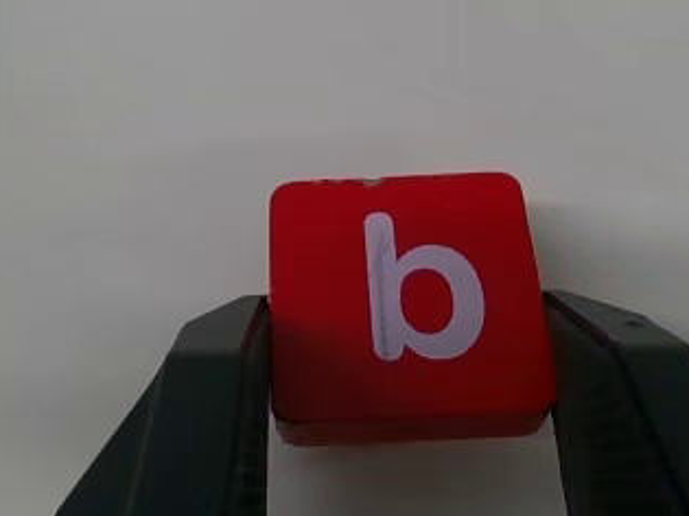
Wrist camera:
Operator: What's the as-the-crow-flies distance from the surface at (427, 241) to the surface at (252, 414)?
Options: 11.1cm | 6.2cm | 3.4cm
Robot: 3.4cm
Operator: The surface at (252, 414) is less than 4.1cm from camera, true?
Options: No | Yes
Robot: No
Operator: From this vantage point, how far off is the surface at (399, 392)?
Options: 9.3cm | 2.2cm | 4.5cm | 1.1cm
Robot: 9.3cm
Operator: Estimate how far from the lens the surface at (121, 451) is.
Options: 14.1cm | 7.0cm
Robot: 7.0cm
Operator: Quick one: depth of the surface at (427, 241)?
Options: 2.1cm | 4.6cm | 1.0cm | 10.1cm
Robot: 10.1cm
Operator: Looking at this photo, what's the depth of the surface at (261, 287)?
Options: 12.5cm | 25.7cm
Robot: 12.5cm
